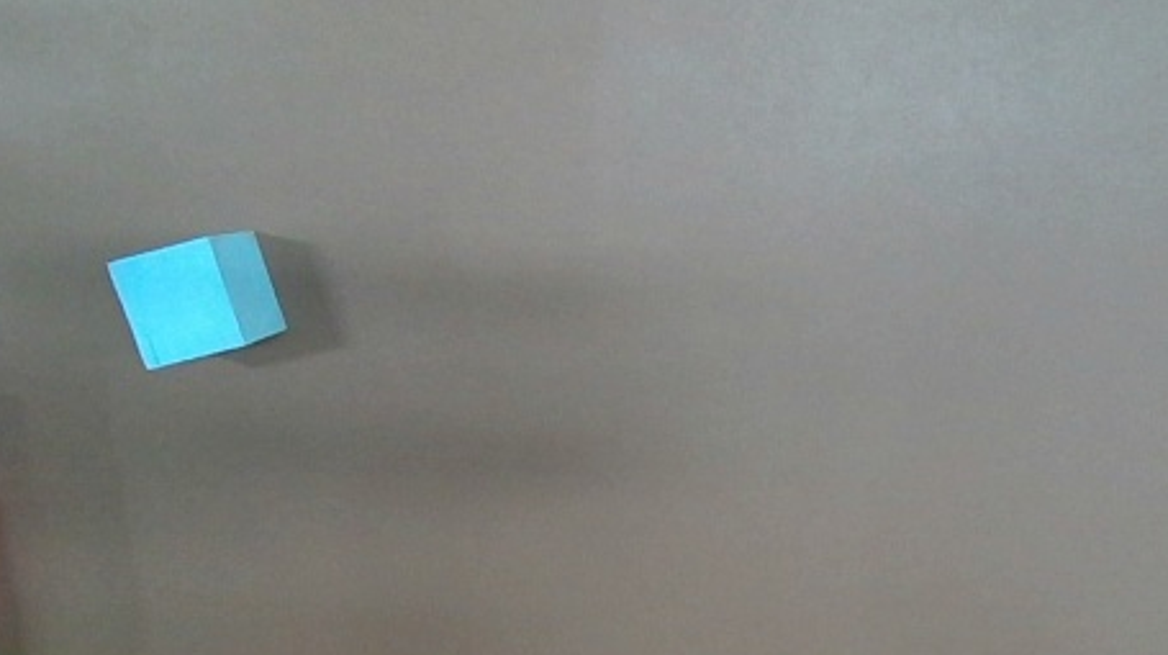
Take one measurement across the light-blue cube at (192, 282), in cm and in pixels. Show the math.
Real size ≈ 6.1 cm
Opposite edges: (182, 241), (212, 353)
Apparent size = sqrt((212 - 182)^2 + (353 - 241)^2) = 116 px
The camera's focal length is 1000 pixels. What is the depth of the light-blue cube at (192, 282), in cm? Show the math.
Distance from the camera = focal length * real size / apparent size = 1000 * 6.1 / 116 = 52.6 cm
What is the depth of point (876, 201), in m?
0.572
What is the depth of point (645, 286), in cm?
58.7
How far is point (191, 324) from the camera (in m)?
0.538
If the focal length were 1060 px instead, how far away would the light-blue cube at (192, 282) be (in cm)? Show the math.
Distance from the camera = focal length * real size / apparent size = 1060 * 6.1 / 116 = 55.7 cm
